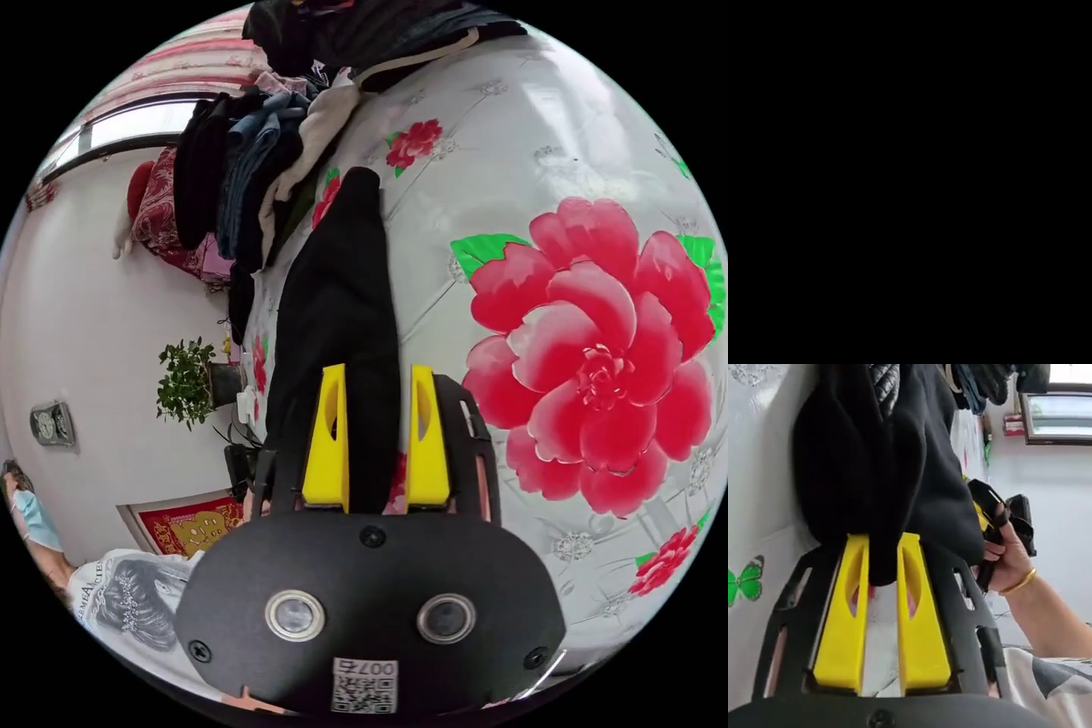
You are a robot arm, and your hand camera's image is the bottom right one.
In camera coordinates, the spot at column 750, row 636 has a depth of 0.16m.
The picture puts the spot at column 792, row 548 at a depth of 0.20m.
The camera sees the spot at column 1024, row 421 at a depth of 2.62m.
Going straight from the spot at column 750, row 636 to the spot at column 1057, row 551 covers 3.08m.
From the camera, the spot at column 1006, row 455 is more distant than the spot at column 737, row 461 by 2.85m.
The spot at column 737, row 461 lies at a distance from the spot at column 1024, row 421 of about 3.28m.
The spot at column 1057, row 551 is at a depth of 2.60m.
The 3D distance between the spot at column 792, row 548 and the spot at column 1006, row 455 comes to 3.34m.
